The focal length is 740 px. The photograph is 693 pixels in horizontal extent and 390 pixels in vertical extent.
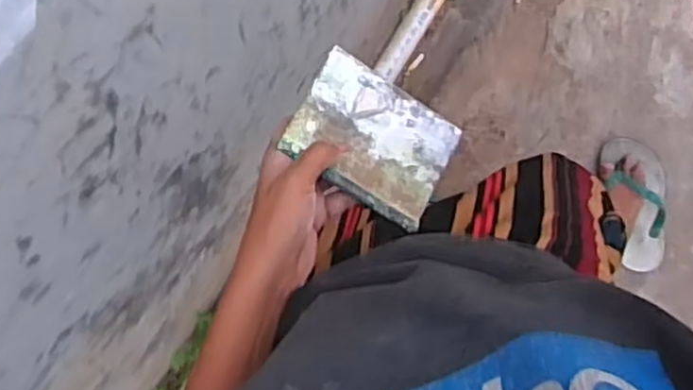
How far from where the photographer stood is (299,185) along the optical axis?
48.3 cm

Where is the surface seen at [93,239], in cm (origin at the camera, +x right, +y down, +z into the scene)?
(-21.9, 3.7, 65.6)

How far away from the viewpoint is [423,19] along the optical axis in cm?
132.0

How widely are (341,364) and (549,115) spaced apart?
1115 mm

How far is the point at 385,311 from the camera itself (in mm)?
362

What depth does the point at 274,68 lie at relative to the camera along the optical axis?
2.722ft

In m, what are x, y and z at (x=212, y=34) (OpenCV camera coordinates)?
(-0.109, -0.132, 0.601)

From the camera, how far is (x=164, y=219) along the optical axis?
0.806m

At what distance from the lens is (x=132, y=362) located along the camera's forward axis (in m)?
1.079

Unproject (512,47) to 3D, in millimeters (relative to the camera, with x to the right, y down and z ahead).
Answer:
(309, -276, 1355)

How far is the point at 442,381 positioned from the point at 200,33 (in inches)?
14.70

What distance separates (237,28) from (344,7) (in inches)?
11.79

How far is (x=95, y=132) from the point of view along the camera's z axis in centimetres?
52.9

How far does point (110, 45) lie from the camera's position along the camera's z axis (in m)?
0.471

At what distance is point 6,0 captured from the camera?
1.154 feet
